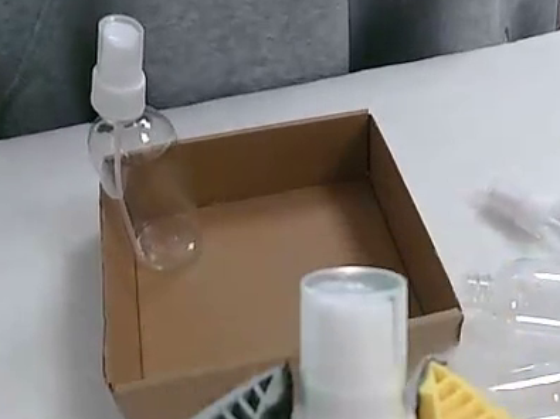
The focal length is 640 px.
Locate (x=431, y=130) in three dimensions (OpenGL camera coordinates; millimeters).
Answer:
(104, 54, -438)

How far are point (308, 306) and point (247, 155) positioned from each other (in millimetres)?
276

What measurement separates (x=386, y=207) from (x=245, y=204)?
0.293 feet

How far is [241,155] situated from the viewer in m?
0.382

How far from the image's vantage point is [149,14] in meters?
0.444

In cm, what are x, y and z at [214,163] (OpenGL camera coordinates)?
(-3.8, 2.7, -38.2)

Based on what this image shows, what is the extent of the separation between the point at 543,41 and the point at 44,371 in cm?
40.9

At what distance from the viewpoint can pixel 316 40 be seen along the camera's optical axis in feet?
1.567

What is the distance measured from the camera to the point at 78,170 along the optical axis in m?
0.444

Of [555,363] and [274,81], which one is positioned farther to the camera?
[274,81]

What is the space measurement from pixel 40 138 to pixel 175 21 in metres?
0.124

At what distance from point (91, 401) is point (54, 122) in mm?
241

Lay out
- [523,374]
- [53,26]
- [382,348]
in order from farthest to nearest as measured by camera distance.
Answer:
[53,26] > [523,374] > [382,348]

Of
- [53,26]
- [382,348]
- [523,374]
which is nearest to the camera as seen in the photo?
[382,348]

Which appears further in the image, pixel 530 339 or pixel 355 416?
pixel 530 339

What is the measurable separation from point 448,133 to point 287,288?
6.44 inches

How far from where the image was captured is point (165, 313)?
355 mm

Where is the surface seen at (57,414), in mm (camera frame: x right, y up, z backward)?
(-110, -102, -325)

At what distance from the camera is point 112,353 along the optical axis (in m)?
0.294

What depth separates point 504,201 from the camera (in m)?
0.386

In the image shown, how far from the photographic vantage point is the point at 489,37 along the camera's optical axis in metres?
0.506

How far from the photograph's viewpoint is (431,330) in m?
0.292
